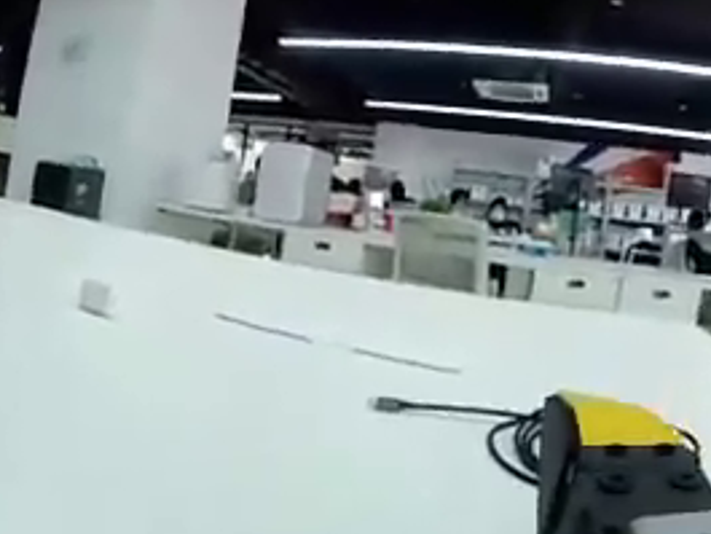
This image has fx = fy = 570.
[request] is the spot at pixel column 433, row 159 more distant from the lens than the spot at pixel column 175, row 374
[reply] yes
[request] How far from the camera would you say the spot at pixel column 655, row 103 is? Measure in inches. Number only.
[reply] 220.9
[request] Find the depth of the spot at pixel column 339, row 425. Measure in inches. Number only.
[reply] 16.3
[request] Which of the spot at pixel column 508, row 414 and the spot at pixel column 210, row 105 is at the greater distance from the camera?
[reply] spot at pixel column 210, row 105
